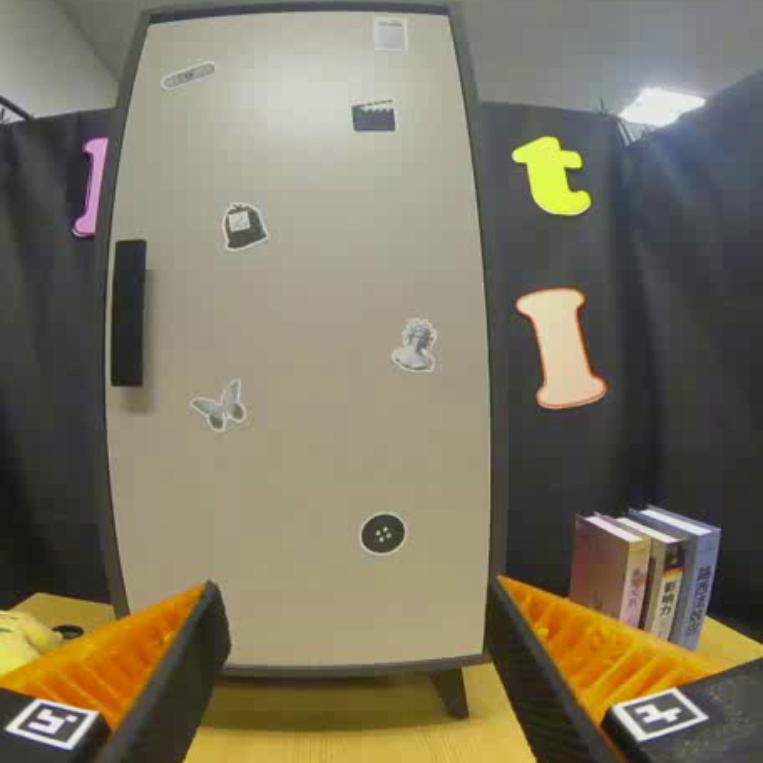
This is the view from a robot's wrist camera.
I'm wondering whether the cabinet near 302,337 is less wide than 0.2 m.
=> no
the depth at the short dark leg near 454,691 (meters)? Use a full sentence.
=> Looking through the camera, the short dark leg near 454,691 is about 0.55 m away.
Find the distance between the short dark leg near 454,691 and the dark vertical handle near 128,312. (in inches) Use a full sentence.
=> The direct distance between the short dark leg near 454,691 and the dark vertical handle near 128,312 works out to 24 in.
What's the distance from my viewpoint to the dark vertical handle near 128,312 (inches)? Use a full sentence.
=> From where the picture was taken, the dark vertical handle near 128,312 is about 18 in away.
